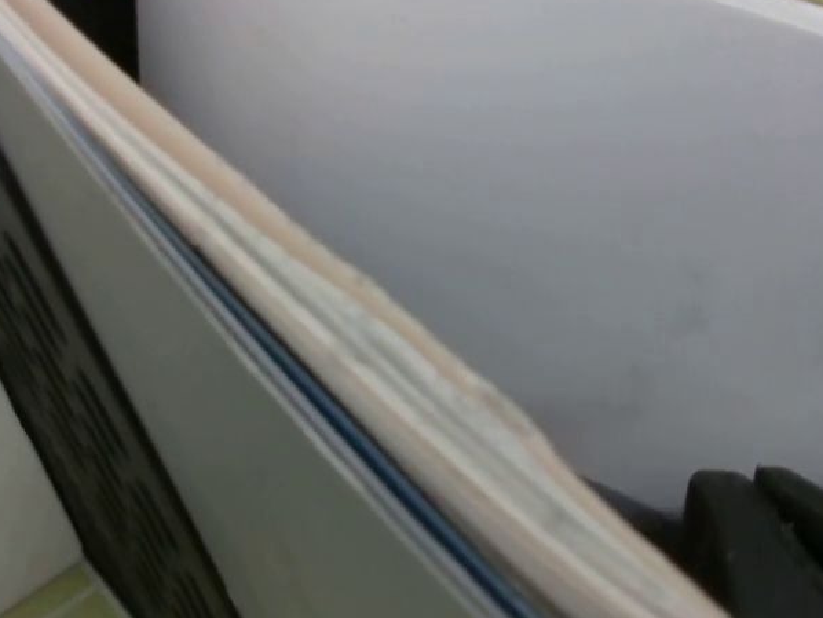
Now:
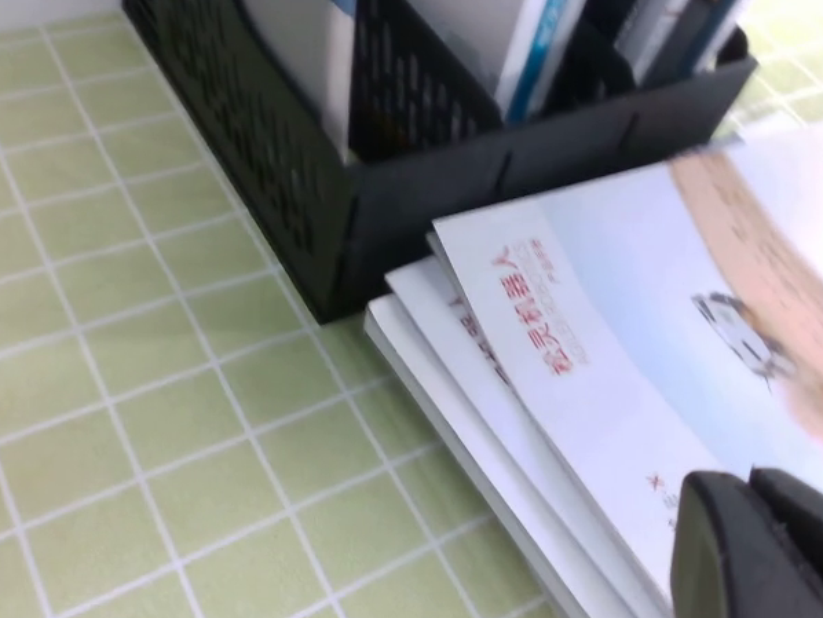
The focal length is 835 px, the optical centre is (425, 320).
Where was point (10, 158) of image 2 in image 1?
out of view
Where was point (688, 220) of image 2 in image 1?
out of view
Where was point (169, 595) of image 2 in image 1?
out of view
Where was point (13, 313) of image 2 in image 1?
out of view
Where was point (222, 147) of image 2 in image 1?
out of view
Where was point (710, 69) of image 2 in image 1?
out of view
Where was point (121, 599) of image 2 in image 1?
out of view
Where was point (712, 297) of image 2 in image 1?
out of view
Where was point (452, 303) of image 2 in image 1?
out of view
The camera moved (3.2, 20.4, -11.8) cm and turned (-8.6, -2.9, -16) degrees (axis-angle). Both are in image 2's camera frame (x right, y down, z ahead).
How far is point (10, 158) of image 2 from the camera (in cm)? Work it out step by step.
Same point in image 1: out of view, so can't triangulate
Depth ≈ 45.1 cm
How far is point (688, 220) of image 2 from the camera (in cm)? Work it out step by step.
Same point in image 1: out of view, so can't triangulate
Depth ≈ 44.1 cm
